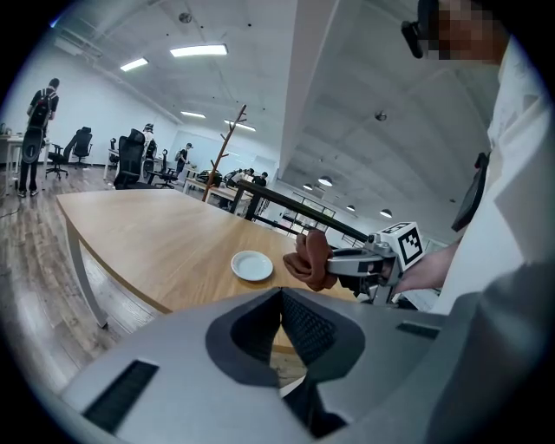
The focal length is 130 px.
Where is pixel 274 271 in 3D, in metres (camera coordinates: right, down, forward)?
(-0.012, 0.169, 0.430)

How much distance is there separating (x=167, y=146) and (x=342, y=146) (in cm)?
700.6

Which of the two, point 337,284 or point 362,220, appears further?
point 362,220

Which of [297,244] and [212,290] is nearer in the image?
[297,244]

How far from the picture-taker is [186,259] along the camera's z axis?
0.294 metres

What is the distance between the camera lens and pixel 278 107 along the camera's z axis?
10.763 feet

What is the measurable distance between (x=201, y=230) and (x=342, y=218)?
279.94 inches

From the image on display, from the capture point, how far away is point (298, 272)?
0.628ft

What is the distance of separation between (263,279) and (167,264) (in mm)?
253

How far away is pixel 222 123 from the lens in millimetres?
4249

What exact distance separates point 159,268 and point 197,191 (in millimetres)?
5665

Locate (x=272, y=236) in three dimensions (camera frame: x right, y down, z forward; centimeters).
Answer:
(-3.3, 8.7, 81.1)

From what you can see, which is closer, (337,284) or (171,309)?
(171,309)

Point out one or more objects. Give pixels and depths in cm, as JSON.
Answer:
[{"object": "cloth", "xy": [310, 260], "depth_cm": 17.9}, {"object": "plate", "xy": [251, 265], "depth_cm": 40.3}]

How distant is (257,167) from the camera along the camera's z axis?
5.101 metres

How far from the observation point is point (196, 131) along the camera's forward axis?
4.690 m

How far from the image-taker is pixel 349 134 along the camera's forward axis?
291.1 centimetres

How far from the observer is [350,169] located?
14.393 ft
